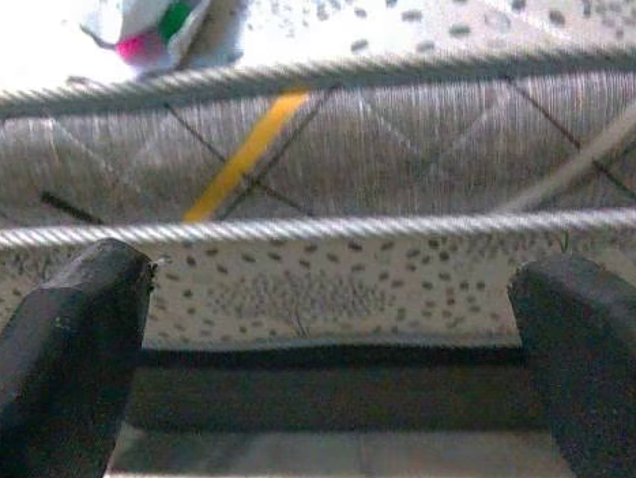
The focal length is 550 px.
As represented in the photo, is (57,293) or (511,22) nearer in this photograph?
(57,293)

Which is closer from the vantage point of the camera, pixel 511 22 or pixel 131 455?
pixel 511 22

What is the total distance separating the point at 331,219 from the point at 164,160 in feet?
0.277

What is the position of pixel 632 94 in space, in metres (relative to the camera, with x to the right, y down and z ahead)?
(0.126, -0.058, 0.232)

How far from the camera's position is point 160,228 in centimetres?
27.9

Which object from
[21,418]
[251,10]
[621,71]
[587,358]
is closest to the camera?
[21,418]

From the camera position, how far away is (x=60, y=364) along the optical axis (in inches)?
2.49

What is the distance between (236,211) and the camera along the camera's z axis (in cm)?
27.1

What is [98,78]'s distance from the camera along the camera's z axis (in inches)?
10.14

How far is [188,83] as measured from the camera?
246mm

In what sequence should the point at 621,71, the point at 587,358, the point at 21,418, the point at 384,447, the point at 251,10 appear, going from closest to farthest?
the point at 21,418, the point at 587,358, the point at 621,71, the point at 251,10, the point at 384,447

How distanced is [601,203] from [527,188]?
3.5 centimetres

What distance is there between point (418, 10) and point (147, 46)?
124 millimetres

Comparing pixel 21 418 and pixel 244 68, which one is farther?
pixel 244 68

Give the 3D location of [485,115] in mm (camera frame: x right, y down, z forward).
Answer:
(70, -52, 238)

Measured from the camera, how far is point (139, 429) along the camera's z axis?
61.2 centimetres

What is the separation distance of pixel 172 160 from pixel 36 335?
0.203 metres

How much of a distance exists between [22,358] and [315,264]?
0.792 ft

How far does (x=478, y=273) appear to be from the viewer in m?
0.305

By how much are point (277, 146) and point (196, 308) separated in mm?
141

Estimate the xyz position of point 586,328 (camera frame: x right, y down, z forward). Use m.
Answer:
(0.037, 0.013, 0.080)

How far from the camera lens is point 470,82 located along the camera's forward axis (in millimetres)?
235

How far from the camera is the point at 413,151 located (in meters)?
0.248
